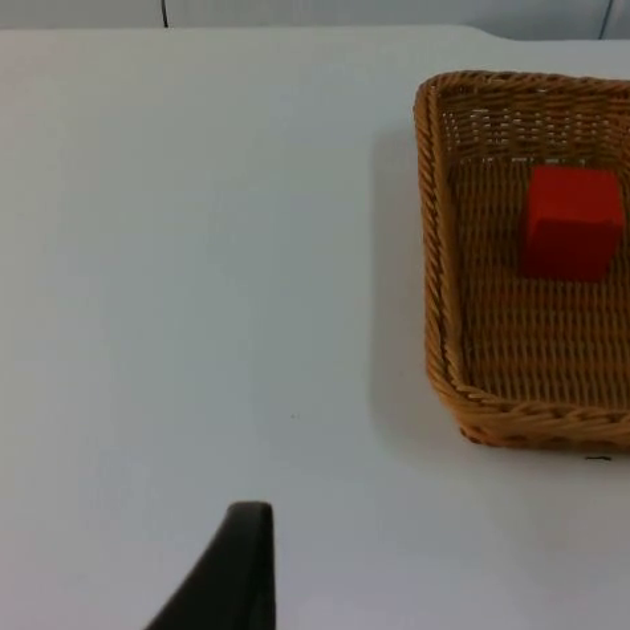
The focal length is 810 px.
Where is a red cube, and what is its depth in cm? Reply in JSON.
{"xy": [574, 211], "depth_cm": 48.2}
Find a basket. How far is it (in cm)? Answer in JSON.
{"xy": [539, 364], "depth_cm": 47.5}
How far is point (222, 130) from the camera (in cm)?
64.5
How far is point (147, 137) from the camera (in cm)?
63.8
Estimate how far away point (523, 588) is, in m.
0.406
